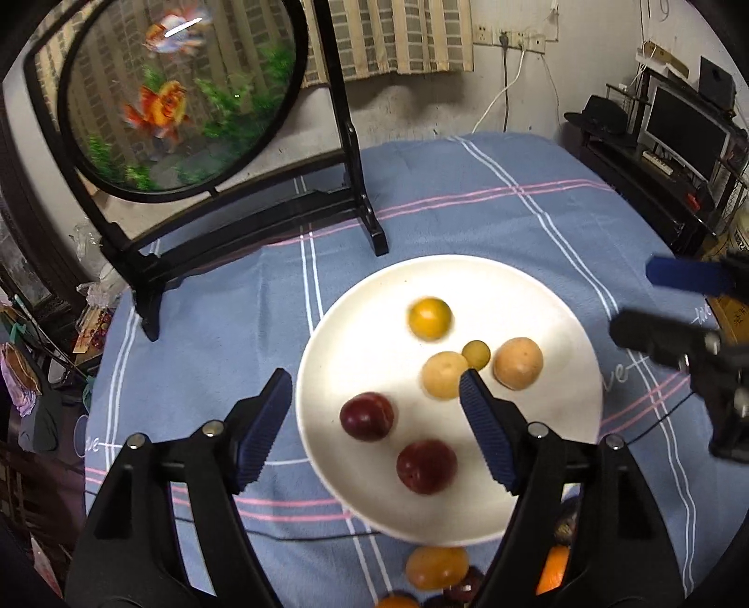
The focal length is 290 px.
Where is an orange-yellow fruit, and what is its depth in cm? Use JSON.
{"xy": [429, 318], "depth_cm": 23.6}
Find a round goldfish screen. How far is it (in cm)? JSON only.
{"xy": [183, 94], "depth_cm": 18.5}
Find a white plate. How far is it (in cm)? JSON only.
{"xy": [356, 318], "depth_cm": 26.1}
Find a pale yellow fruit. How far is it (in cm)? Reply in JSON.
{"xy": [444, 375], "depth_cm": 20.5}
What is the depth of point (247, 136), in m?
0.251
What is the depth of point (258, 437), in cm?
7.7
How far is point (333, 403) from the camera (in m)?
0.223
